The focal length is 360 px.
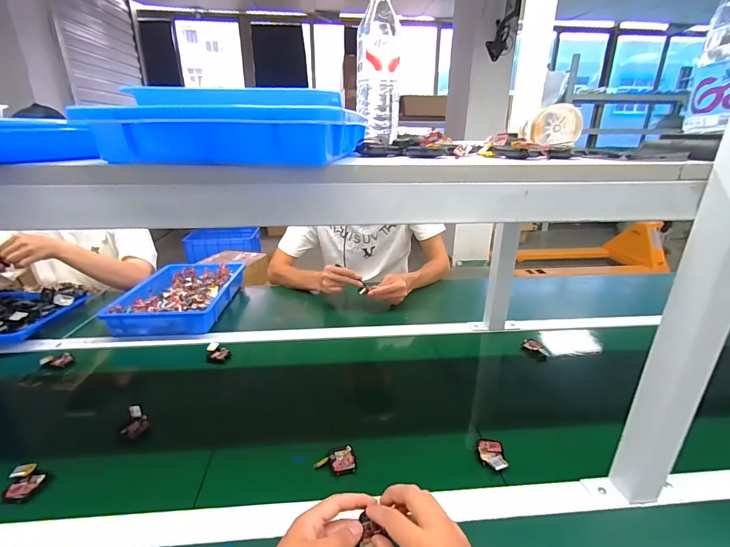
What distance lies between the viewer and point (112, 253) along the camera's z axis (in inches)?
42.07

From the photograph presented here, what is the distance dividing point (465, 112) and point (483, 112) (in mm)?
132

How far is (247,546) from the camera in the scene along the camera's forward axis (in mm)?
423

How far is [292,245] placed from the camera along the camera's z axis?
3.687ft

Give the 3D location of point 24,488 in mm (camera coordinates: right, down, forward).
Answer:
(-437, 277, 464)

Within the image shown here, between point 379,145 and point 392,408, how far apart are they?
926mm

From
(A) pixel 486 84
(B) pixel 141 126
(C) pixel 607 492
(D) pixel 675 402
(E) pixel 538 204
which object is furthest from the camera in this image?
(A) pixel 486 84

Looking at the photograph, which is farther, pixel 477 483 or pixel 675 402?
pixel 477 483

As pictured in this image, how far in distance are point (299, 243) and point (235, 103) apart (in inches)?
32.81

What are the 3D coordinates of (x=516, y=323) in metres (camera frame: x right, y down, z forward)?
(0.364, 0.120, 0.868)

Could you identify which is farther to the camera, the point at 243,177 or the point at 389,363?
the point at 389,363

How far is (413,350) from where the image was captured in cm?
130.8

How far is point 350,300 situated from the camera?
45.42 inches

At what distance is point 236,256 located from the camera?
2.498 metres

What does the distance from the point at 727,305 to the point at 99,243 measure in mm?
1377

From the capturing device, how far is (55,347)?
79.2 cm

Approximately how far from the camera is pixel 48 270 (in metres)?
1.062

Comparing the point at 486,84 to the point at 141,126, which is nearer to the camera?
the point at 141,126

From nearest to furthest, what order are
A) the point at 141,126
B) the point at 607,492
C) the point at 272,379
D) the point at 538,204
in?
the point at 141,126 → the point at 538,204 → the point at 607,492 → the point at 272,379

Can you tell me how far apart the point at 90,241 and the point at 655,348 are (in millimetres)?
1353

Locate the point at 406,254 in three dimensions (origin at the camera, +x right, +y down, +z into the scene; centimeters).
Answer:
(14.2, -6.4, 123.1)

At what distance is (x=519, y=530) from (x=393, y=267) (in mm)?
848

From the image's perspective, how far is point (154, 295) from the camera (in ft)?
3.154
